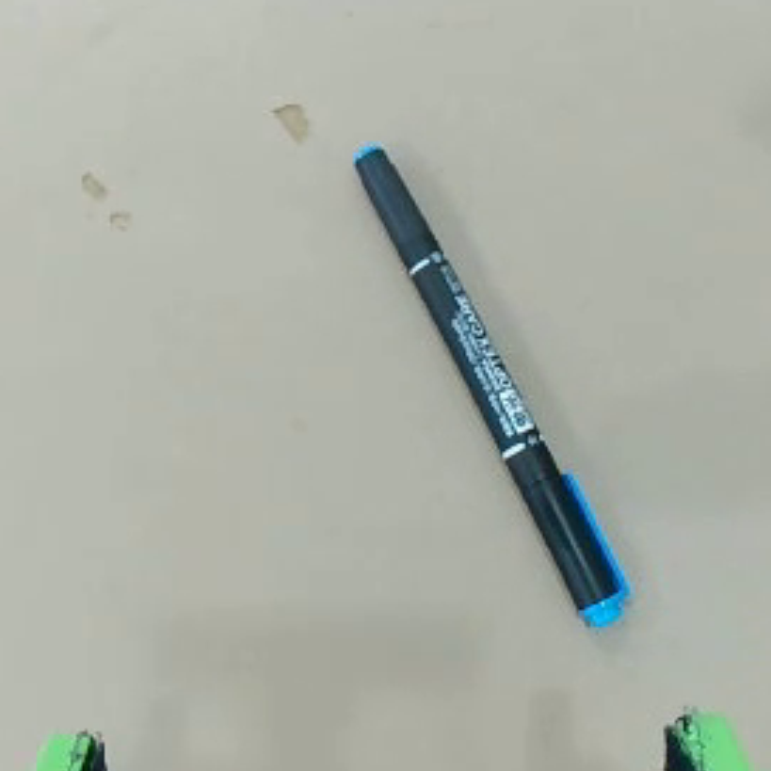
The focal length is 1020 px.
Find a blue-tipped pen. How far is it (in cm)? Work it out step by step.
Pixel: (487, 379)
Opposite edges: (376, 149), (615, 623)
Apparent size = √((615 - 376)² + (623 - 149)²) = 531 px
Real size ≈ 13.2 cm
Distance = focal length · real size / apparent size = 1020 · 13.2 / 531 = 25.4 cm
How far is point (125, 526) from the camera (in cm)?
26.0
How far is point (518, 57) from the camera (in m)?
0.258
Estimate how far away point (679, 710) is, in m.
0.235
